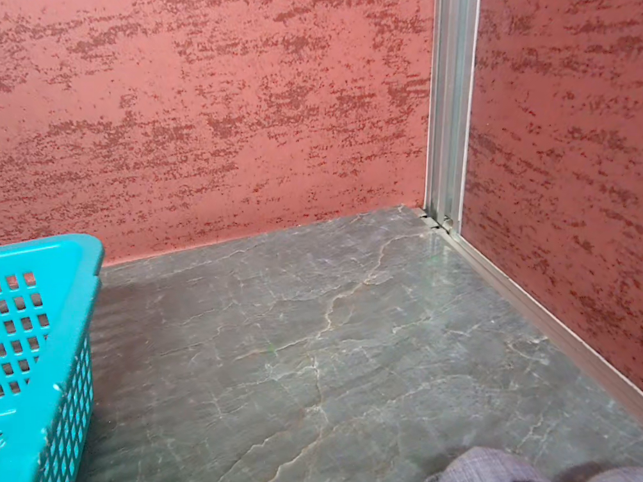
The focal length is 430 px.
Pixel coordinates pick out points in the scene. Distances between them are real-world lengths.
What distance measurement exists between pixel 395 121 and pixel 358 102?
5.1cm

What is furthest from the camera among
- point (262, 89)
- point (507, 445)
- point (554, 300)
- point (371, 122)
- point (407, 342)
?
point (371, 122)

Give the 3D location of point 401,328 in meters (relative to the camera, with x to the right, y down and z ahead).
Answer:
(0.062, 0.065, 0.341)

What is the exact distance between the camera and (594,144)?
0.346 metres

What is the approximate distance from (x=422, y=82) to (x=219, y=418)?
0.399m

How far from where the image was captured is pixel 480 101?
0.477 meters

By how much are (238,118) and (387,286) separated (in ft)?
0.740

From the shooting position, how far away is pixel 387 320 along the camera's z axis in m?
0.350

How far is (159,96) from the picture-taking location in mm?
426

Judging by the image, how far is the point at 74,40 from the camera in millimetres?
386

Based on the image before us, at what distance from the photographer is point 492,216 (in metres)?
0.488

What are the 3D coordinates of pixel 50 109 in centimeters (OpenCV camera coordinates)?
(-26.1, -11.7, 40.2)

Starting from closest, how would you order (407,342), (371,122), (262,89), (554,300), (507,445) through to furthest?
(507,445) → (407,342) → (554,300) → (262,89) → (371,122)

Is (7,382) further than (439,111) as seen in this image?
No

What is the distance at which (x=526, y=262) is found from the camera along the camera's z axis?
444mm

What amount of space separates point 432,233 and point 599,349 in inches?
6.80

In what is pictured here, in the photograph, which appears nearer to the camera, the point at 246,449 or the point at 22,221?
the point at 246,449

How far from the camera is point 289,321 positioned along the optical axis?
35.6 cm

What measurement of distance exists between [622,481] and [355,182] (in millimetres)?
381

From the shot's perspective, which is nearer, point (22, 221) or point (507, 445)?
point (507, 445)

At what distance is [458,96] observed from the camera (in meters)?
0.490

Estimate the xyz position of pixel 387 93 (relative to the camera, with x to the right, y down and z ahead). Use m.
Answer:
(0.071, -0.152, 0.495)

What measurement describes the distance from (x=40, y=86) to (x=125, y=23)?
0.319ft
